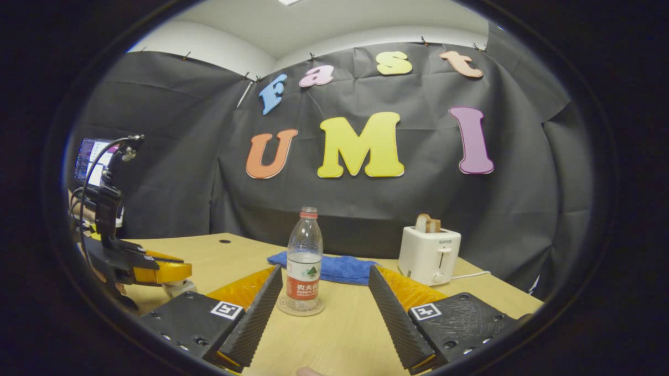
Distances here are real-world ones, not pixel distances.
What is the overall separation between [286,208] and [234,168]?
538 mm

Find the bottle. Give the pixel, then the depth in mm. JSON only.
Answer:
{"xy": [304, 260], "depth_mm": 267}

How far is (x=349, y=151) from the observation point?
721mm

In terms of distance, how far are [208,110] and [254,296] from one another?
155.8cm

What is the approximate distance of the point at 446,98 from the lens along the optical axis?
0.575m

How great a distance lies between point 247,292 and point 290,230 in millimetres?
723

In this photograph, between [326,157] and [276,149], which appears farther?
[276,149]

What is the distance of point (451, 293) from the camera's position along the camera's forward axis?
0.285m

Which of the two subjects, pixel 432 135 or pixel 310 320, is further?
pixel 432 135

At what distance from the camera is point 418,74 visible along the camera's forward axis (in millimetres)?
668

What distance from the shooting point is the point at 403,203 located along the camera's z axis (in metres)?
0.594

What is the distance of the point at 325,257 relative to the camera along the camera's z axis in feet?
1.878

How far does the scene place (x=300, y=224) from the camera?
0.289 m

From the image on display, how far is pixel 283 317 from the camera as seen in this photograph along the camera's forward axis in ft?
0.773

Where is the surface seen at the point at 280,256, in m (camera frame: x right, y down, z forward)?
(-0.171, 0.249, 0.513)

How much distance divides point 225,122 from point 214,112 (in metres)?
0.149

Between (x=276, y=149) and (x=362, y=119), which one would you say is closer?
(x=362, y=119)

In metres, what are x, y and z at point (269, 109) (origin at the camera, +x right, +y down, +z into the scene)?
(-0.440, -0.615, 1.056)
